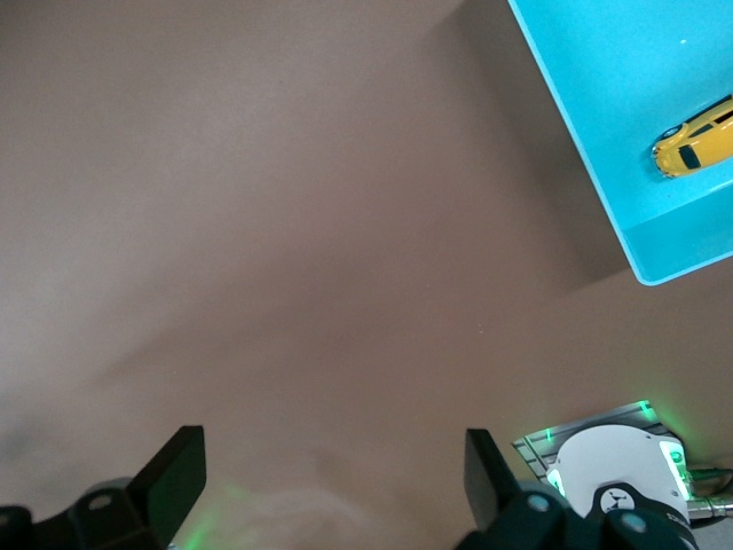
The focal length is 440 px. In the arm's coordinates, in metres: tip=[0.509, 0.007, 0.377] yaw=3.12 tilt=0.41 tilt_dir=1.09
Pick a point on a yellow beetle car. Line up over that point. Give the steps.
Yellow beetle car: pixel (693, 146)
Spot straight below the gripper: (419, 175)
Offset right in the image ≈ 0.251 m
Offset up in the image ≈ 0.045 m
Image right, in the arm's axes = (cos(yaw), sin(yaw)) = (cos(3.12), sin(3.12)) = (-1.000, 0.022)
Image up, in the arm's axes = (-sin(yaw), cos(yaw)) = (-0.022, -1.000)
Move = offset right × image right + offset up × image up = 0.251 × (-1.000, 0.022) + 0.045 × (-0.022, -1.000) = (-0.252, -0.039) m
Target = tip + move = (0.509, 0.007) + (-0.252, -0.039) = (0.257, -0.032) m
Length of the move = √((-0.252)² + (-0.039)²) = 0.255 m
Lined up before moving (within 0.02 m)? 0.255 ≥ 0.02, so no
